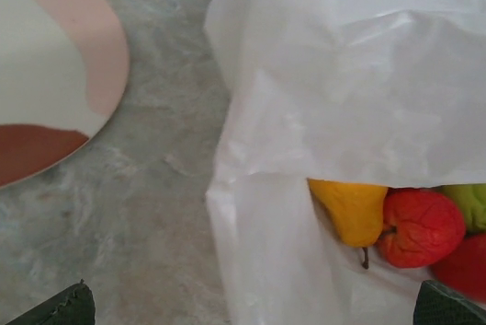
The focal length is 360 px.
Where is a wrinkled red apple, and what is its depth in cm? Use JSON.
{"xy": [421, 226], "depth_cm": 25.6}
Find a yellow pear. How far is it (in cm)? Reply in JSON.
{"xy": [352, 208], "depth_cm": 25.5}
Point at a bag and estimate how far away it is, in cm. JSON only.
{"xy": [370, 75], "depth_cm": 11.0}
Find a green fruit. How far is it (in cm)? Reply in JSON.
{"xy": [485, 205], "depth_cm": 29.6}
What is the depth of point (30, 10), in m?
0.276
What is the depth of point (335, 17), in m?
0.105
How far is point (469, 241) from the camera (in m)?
0.288
